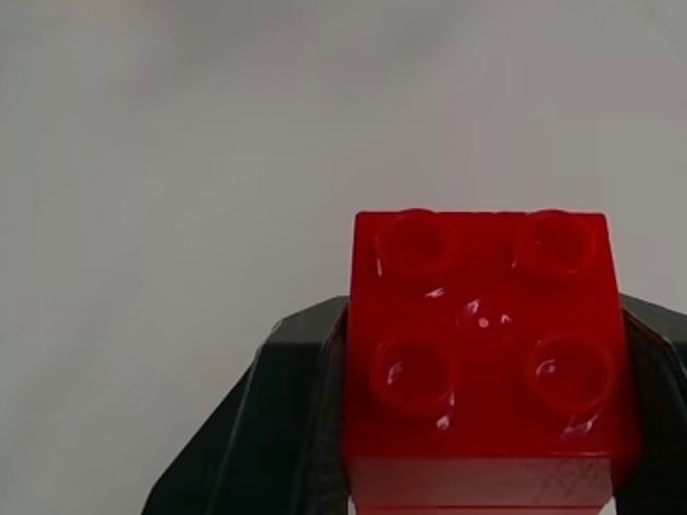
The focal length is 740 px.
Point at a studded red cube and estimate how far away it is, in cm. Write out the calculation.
Pixel: (488, 370)
Edges: (347, 374), (632, 376)
Size in pixels = √((632 − 347)² + (376 − 374)²) = 285 px
Actual size ≈ 3.1 cm
Distance from the camera = focal length × actual size / size in pixels = 740 × 3.1 / 285 = 8.0 cm
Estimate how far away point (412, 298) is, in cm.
8.6
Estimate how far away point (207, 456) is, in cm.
6.5
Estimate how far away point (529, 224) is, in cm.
8.8
